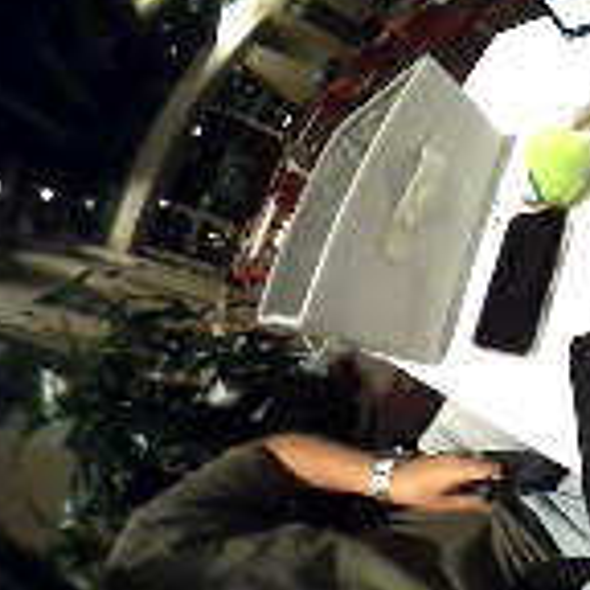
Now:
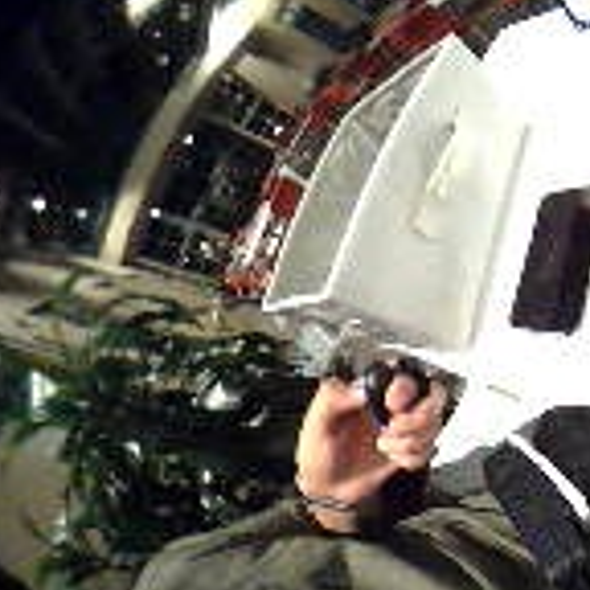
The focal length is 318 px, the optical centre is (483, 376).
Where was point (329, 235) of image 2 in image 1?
[313, 252]
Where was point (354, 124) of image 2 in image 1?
[343, 138]
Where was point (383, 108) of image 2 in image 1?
[367, 125]
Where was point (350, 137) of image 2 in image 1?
[339, 150]
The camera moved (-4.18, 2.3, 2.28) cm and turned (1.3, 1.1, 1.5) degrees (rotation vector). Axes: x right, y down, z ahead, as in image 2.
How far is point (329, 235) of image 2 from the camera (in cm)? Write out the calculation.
Same point in image 1: (313, 252)
Lens distortion: too large to triangulate
Estimated depth ≈ 38.1 cm
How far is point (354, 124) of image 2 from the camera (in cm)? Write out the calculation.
Same point in image 1: (343, 138)
Lens distortion: too large to triangulate
Estimated depth ≈ 35.4 cm
